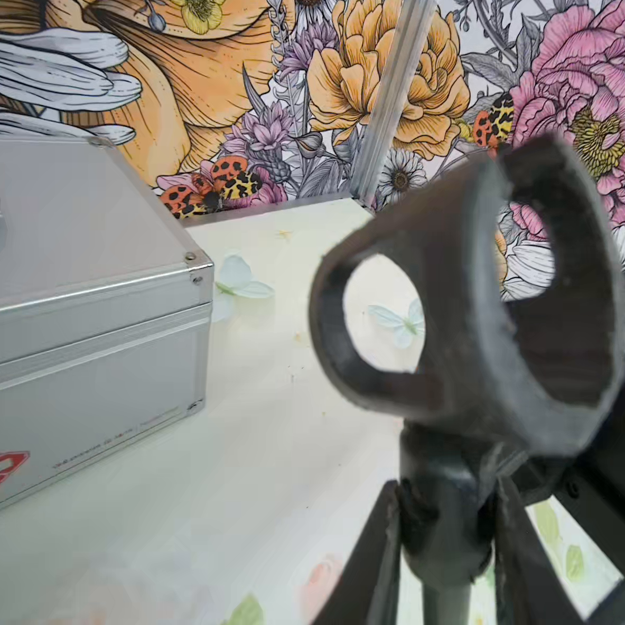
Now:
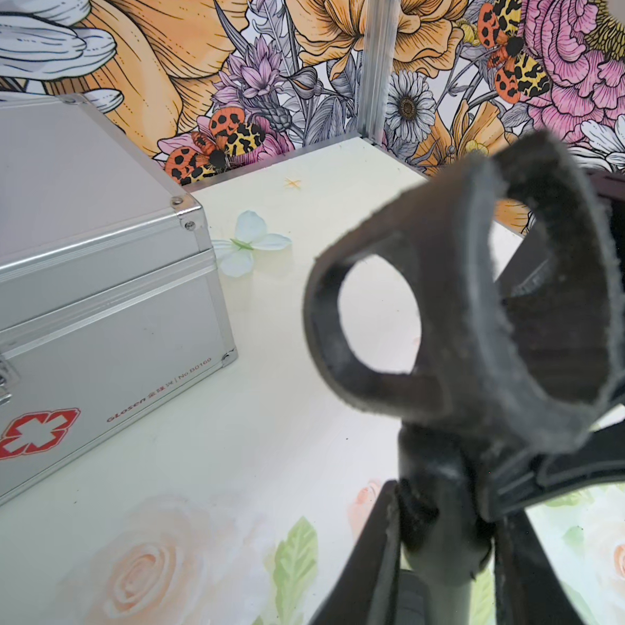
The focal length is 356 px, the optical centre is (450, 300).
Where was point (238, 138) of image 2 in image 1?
[236, 184]
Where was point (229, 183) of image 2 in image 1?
[219, 225]
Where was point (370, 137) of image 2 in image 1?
[361, 199]
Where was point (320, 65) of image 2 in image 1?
[327, 132]
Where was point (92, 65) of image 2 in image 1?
[113, 104]
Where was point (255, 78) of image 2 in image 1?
[265, 134]
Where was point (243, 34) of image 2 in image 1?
[262, 97]
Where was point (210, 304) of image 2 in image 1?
[194, 353]
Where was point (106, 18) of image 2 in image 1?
[139, 67]
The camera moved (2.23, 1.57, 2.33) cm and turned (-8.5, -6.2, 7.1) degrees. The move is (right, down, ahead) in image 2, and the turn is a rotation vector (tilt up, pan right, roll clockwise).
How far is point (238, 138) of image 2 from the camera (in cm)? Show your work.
Match in image 1: (236, 184)
Lens distortion: small, but non-square pixels can throw off triangulation
Estimated depth ≈ 53.4 cm
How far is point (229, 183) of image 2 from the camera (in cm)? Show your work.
Match in image 1: (219, 225)
Lens distortion: small, but non-square pixels can throw off triangulation
Estimated depth ≈ 50.0 cm
